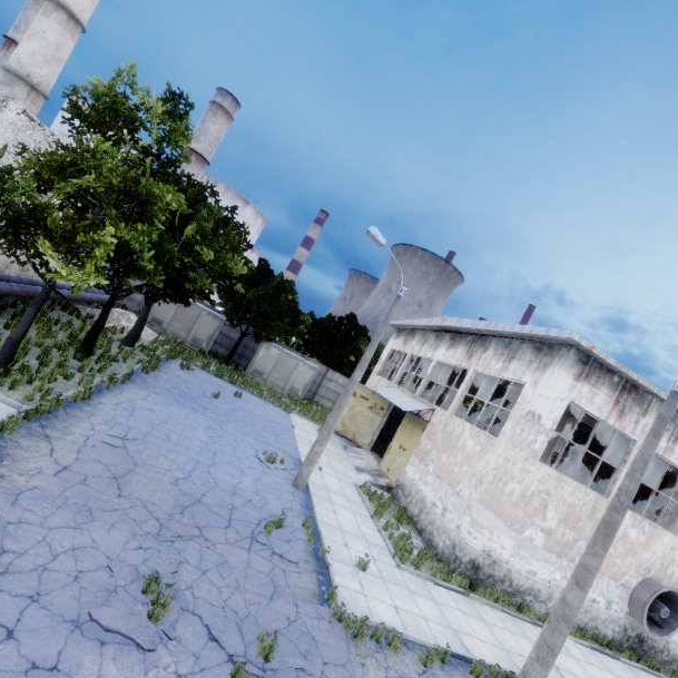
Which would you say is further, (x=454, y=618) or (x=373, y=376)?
(x=373, y=376)

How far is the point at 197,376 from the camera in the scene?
21875 mm

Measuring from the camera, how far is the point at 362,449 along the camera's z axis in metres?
24.9

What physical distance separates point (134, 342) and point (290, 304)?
14.2 meters

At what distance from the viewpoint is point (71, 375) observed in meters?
12.3

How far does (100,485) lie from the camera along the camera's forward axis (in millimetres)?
8212

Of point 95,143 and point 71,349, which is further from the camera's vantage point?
point 71,349

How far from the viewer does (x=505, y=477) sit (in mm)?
13363

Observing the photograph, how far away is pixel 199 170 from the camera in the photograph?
243 ft

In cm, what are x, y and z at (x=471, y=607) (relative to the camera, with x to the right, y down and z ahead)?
(445, 904, 1201)

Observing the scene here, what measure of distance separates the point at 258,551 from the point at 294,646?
2.56 metres

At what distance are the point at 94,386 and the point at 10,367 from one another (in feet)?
7.64

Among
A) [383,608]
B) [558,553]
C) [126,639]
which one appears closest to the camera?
[126,639]

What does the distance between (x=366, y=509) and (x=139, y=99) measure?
55.7 ft

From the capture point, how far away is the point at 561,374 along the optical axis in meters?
13.6

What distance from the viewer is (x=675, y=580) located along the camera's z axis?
15418 millimetres

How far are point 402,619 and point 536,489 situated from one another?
7.43 metres

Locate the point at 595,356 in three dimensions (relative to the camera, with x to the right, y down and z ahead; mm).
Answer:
(9691, 685, 13642)

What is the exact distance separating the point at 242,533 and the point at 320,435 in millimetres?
5162

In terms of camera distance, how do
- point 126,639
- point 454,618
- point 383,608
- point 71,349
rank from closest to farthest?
point 126,639, point 383,608, point 454,618, point 71,349

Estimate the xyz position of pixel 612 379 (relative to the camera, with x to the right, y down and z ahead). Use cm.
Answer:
(1068, 157, 1406)

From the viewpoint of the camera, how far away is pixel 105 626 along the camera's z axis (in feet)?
16.9

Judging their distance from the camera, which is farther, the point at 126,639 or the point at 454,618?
the point at 454,618
